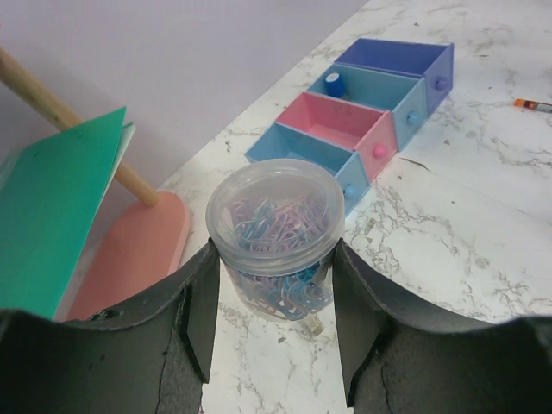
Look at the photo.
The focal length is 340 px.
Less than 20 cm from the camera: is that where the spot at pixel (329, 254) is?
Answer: yes
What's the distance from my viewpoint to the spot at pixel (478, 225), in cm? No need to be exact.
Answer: 39 cm
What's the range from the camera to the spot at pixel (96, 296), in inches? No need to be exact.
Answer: 21 in
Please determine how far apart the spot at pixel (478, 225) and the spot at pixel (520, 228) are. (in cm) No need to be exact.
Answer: 4 cm
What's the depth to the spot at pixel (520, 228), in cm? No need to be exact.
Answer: 37 cm
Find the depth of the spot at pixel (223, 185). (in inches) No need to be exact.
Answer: 6 in
